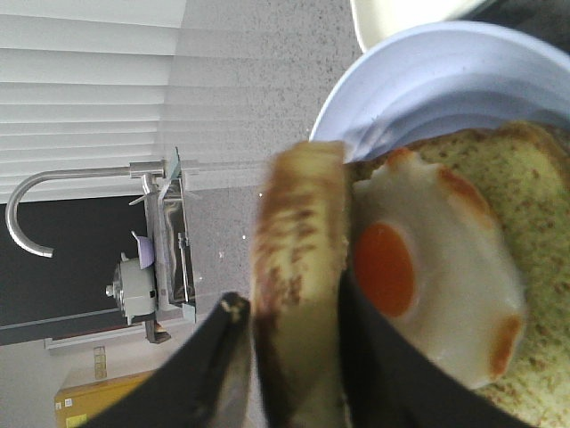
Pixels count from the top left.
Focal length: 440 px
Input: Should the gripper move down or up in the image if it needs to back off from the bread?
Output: Down.
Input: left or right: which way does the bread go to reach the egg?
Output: Right.
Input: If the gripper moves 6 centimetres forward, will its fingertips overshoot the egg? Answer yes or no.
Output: Yes.
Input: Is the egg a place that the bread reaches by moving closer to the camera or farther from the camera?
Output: Farther.
